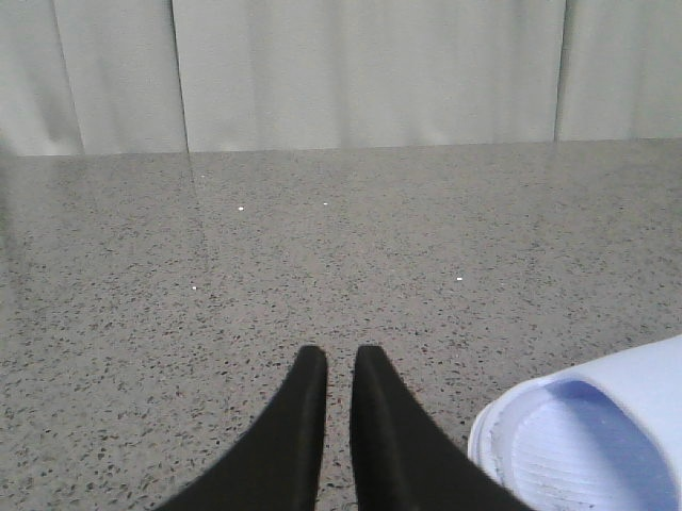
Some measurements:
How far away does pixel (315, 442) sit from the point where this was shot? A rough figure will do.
3 in.
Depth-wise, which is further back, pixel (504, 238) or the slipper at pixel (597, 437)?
Pixel (504, 238).
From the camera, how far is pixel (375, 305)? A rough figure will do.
12 in.
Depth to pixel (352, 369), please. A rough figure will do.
10 in.
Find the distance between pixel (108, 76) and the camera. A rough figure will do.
22 in.
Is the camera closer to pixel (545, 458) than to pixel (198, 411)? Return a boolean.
True
